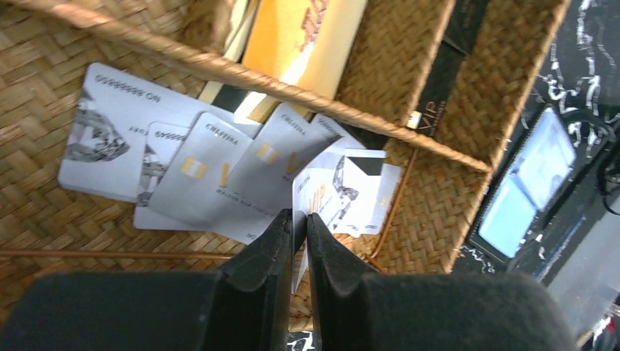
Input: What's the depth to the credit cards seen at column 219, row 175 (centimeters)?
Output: 16.4
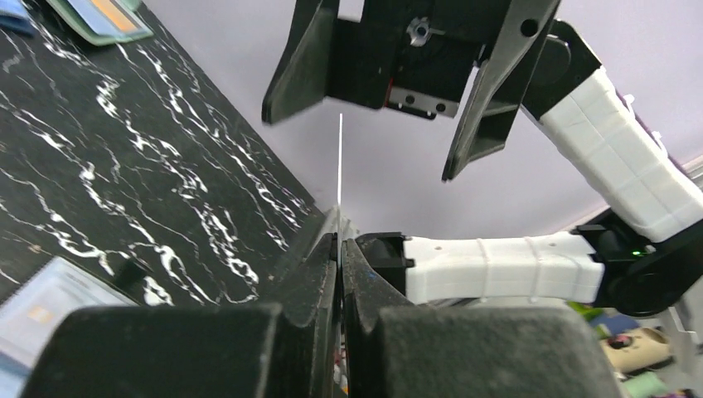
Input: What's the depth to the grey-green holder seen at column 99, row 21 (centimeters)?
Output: 43.2
